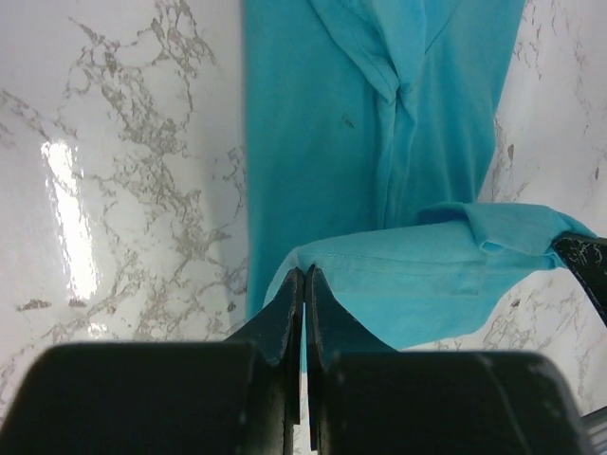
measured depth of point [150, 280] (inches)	9.0
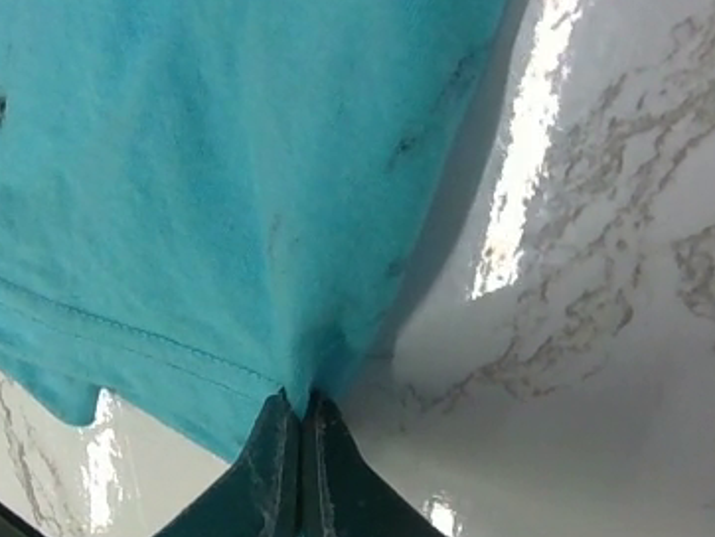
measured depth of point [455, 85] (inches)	4.6
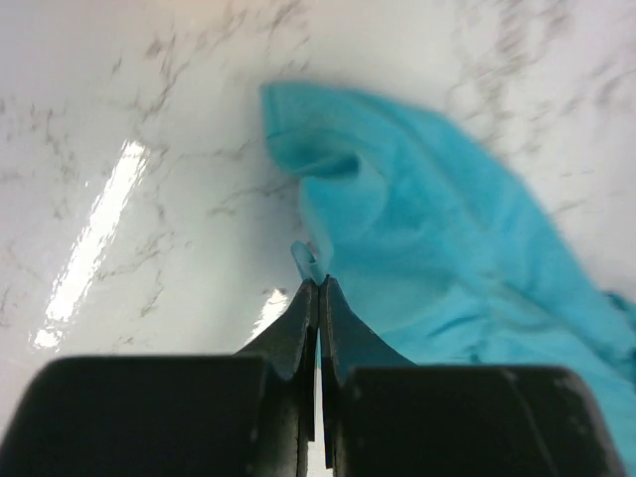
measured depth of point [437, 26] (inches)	10.0
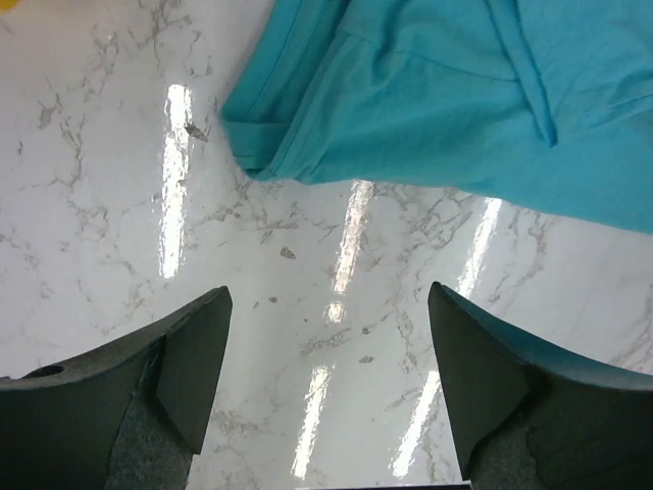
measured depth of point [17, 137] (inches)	7.7
